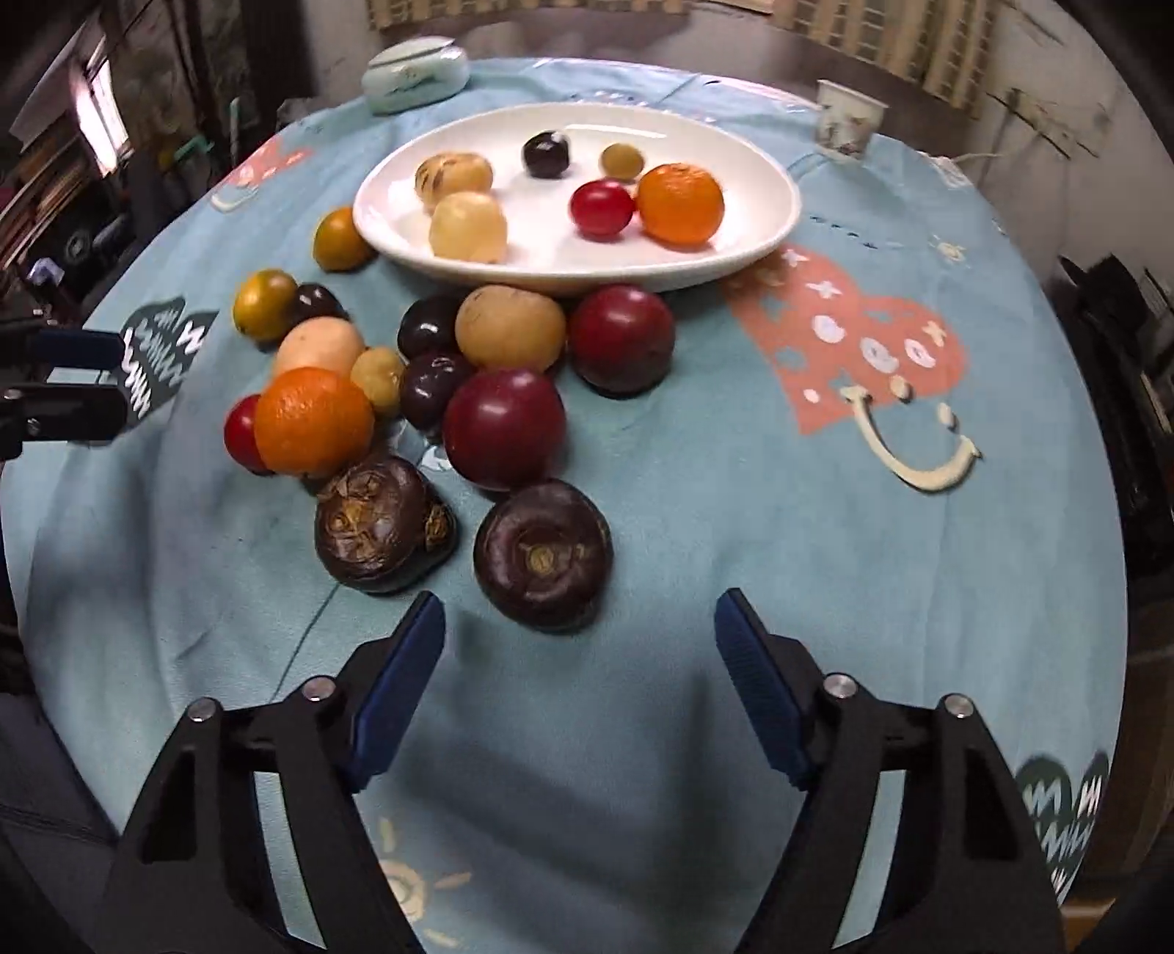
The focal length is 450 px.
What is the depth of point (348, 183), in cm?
27.2
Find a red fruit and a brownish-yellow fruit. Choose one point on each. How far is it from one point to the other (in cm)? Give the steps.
Red fruit: pixel (507, 419), depth ≈ 12.7 cm
Brownish-yellow fruit: pixel (503, 326), depth ≈ 14.5 cm
Gap across the image ≈ 3.5 cm
Depth gap = 14.5 − 12.7 = 1.8 cm
Distance = √(gap across the image² + depth gap²) = √(3.5² + 1.8²) = 3.9 cm
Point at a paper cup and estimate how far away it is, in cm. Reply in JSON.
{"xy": [837, 130], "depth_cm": 28.1}
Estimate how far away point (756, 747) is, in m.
0.11
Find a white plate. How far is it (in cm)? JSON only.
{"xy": [548, 256], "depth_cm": 20.1}
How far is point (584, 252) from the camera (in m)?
0.20
